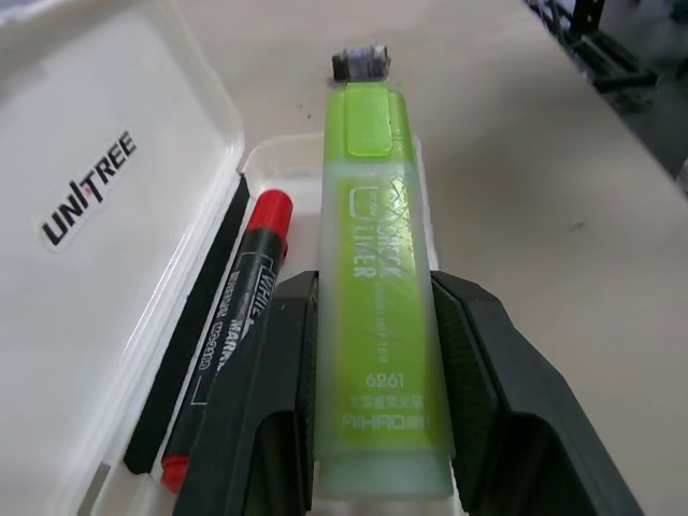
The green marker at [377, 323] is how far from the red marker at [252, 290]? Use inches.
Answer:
3.1
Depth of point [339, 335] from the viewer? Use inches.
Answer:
3.2
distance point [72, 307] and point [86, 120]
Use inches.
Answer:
2.2
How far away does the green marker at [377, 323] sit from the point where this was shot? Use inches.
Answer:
3.2
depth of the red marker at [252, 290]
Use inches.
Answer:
5.9
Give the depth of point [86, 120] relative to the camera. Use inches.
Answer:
5.1
